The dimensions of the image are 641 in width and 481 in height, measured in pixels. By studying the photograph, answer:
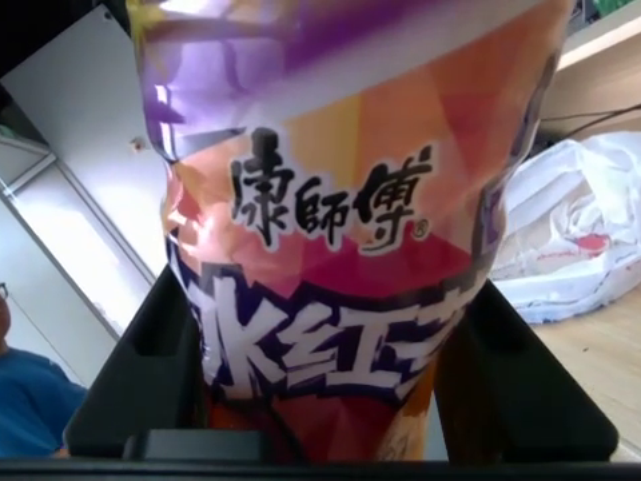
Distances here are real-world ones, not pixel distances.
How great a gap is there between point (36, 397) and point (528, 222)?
51.34 inches

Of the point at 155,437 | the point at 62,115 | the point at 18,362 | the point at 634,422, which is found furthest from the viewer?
the point at 62,115

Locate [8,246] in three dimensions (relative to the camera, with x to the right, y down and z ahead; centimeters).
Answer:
(-171.4, 3.4, 222.6)

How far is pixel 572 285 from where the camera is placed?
438 mm

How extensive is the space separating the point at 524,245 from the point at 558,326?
8.37 inches

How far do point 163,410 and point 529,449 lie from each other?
0.055 m

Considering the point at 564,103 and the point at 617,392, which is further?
the point at 564,103

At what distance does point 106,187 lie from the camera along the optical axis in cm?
352.7

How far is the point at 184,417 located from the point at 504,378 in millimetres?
54

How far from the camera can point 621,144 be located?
20.39 inches

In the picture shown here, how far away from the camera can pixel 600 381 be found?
1.217ft

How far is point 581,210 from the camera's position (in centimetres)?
60.2

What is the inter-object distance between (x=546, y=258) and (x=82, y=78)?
384.6cm

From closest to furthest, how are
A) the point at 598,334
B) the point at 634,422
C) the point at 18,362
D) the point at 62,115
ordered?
the point at 634,422 < the point at 598,334 < the point at 18,362 < the point at 62,115

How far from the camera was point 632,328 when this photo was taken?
398 mm

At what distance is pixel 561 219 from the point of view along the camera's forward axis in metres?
0.618

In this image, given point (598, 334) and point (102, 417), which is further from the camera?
point (598, 334)

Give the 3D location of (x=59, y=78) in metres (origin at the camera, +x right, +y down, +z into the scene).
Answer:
(-2.151, -1.338, 3.373)

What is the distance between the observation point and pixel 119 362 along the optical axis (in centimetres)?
7.4

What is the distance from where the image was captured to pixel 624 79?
0.752m

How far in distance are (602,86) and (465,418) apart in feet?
2.959

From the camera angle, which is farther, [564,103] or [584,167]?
[564,103]

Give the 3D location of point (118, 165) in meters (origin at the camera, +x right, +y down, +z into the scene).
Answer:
(-1.703, -0.632, 3.501)
